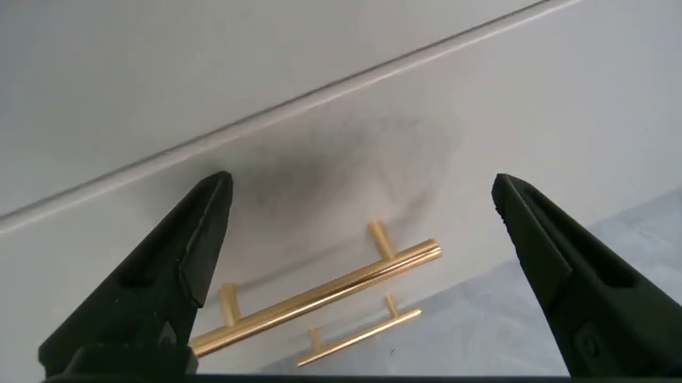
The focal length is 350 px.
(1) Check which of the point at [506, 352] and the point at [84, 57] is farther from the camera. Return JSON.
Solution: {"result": "point at [506, 352]"}
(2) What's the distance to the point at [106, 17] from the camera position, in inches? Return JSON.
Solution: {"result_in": 4.0}
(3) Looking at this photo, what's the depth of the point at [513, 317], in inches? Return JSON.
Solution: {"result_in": 22.5}
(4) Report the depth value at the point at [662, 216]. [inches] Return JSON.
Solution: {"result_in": 23.7}
